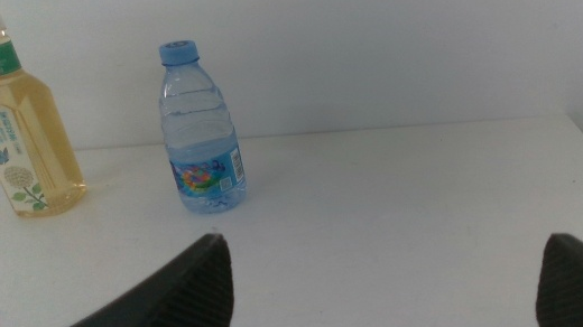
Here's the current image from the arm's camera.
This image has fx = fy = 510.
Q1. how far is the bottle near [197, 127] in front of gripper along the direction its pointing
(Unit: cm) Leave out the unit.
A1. 34.7

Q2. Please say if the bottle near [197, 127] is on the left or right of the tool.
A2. left

